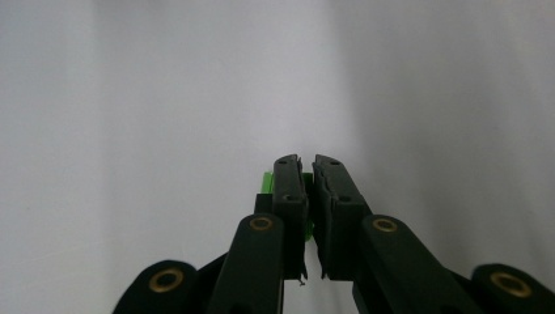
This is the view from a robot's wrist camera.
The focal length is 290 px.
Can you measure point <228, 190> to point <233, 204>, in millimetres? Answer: roughly 7 millimeters
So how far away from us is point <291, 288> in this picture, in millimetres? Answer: Maybe 115 millimeters.
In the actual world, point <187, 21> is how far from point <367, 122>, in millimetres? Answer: Just about 105 millimeters.
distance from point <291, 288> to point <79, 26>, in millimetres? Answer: It comes to 174 millimeters.
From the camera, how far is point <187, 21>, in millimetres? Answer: 148 millimeters or so.
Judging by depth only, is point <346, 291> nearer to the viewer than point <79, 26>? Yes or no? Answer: yes
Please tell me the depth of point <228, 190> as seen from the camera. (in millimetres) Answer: Approximately 127 millimeters.
